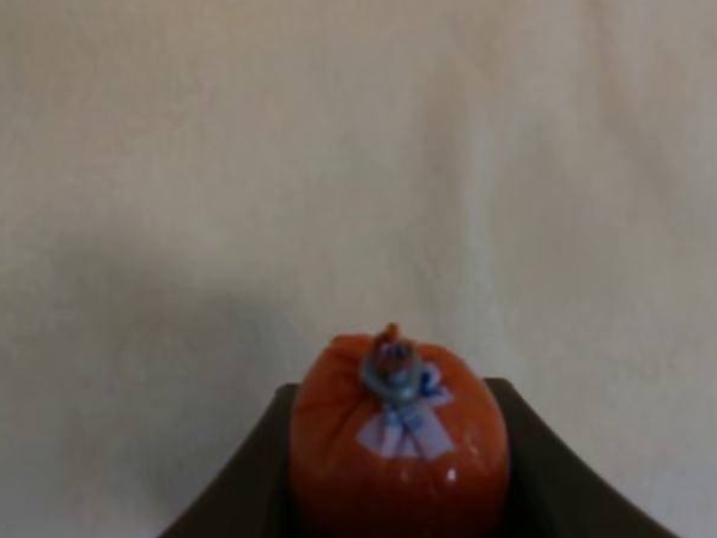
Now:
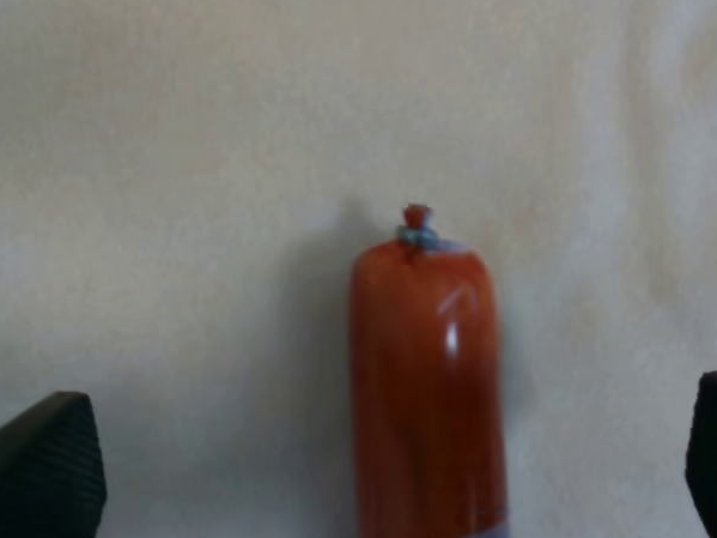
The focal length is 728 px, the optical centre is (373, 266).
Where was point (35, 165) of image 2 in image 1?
[24, 35]
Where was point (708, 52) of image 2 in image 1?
out of view
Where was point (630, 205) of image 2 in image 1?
[584, 47]
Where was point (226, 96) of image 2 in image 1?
out of view
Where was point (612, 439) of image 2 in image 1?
[571, 268]
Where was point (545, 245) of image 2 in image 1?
[505, 89]
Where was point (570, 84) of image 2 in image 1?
out of view
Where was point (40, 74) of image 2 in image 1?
out of view
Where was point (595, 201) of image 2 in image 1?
[551, 45]
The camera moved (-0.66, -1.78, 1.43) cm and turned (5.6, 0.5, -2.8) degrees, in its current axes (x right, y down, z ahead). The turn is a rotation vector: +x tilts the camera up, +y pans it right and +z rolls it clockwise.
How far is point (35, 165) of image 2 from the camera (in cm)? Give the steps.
In image 1: (24, 35)
Lens distortion: small
Without the rotation = (24, 35) rotated by (-5.6, -0.5, 2.8) degrees = (35, 94)
Parallax in y = 94 - 165 = -71 px
Pixels from centre = 94 - 266 = -172 px
Depth = (focal length · move down - pixels from centre · move ahead) / parallax = (728 · (-1.78) - (-172) · 1.43) / (-71) = (-1295.84 - (-245.96)) / (-71) = -1049.88 / (-71) = 14.8 cm
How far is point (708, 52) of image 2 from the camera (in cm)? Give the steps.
In image 1: out of view, so can't triangulate
Depth ≈ 15.6 cm
